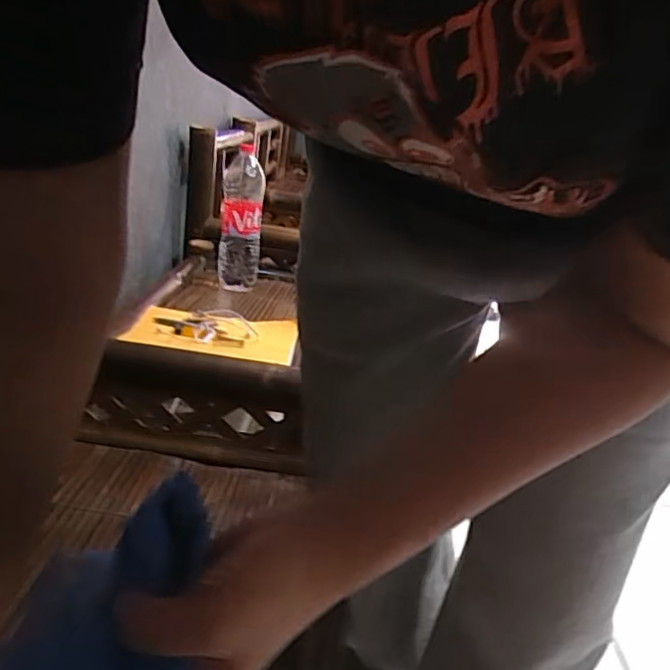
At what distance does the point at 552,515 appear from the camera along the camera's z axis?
461 millimetres

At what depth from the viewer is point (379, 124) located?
0.838 feet

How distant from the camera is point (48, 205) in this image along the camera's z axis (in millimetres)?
285

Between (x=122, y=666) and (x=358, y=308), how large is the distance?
32.7 cm

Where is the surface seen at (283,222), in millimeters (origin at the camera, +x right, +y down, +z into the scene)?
(-179, -389, 2090)

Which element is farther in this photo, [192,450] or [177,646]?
[192,450]

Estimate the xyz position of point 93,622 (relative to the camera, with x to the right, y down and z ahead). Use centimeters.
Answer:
(-10.1, 12.0, 25.4)

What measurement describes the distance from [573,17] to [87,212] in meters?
0.227

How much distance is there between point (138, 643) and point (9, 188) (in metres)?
0.204

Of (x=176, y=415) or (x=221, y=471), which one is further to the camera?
(x=176, y=415)

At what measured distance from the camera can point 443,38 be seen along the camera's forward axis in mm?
185

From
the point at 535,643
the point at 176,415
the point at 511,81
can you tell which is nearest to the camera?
the point at 511,81

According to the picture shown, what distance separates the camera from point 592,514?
1.467 feet

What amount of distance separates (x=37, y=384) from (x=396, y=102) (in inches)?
8.93

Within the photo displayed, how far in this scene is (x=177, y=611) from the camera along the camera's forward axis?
24.3 centimetres

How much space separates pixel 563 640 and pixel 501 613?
5.1cm

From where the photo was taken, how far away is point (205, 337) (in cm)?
107.6

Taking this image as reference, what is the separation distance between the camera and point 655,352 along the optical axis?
1.012 ft

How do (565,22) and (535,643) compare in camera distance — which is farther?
(535,643)

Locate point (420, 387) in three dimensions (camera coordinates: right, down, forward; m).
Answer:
(0.072, 0.044, 0.514)

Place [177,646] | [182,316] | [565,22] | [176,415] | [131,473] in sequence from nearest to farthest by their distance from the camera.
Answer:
[565,22] → [177,646] → [131,473] → [176,415] → [182,316]

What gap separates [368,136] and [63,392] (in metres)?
0.209

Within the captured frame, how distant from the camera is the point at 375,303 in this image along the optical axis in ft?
1.677
